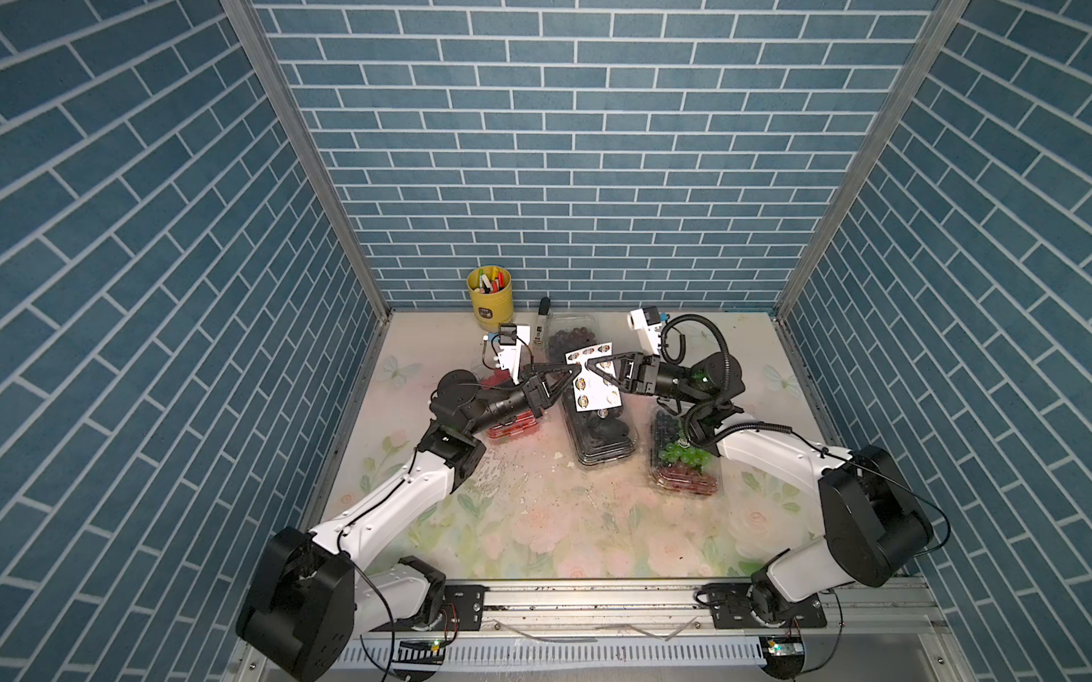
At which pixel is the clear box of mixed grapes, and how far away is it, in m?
(674, 465), 0.877 m
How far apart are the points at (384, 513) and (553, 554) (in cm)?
43.4
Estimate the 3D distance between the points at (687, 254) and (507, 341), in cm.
68.3
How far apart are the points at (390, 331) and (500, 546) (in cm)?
68.2
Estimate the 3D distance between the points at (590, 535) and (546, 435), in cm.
24.1
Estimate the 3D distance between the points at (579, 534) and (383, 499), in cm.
46.4
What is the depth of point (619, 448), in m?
0.859
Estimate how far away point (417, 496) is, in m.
0.525
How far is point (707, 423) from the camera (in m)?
0.648
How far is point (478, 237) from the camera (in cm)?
108.5
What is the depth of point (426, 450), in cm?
58.8
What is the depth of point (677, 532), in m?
0.844
